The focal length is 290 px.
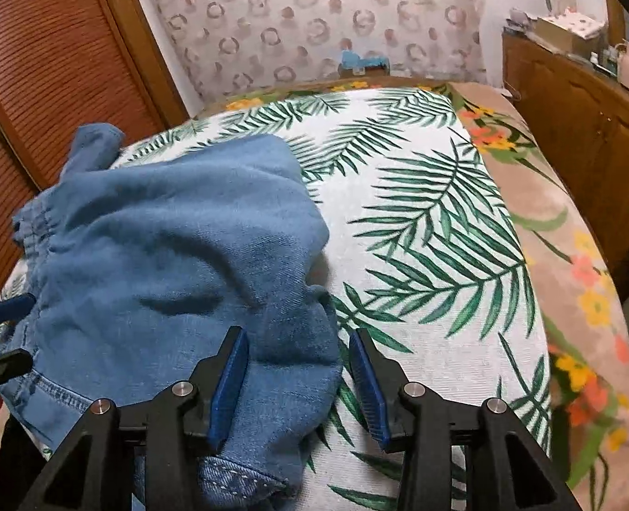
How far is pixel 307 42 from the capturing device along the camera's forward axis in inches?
60.08

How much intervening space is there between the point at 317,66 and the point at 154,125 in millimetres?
1179

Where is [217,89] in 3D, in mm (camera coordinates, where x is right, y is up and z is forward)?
(-723, 1279, 1845)

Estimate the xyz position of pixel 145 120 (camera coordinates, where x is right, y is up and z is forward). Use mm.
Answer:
(-742, 613, 1016)

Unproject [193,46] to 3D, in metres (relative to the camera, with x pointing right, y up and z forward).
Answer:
(-0.859, 1.549, 1.555)

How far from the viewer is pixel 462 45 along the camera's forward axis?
4.284ft

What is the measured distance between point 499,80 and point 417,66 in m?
0.614

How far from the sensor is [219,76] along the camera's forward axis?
69.26 inches

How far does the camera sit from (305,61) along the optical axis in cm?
163.7

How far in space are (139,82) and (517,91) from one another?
2173 millimetres

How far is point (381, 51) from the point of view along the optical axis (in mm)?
1497

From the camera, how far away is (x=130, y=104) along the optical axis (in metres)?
0.920

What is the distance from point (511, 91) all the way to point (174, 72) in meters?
2.424

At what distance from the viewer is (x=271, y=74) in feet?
5.685

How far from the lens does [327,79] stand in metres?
1.715

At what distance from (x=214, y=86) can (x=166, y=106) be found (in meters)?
0.888

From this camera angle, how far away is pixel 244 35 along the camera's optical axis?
59.30 inches
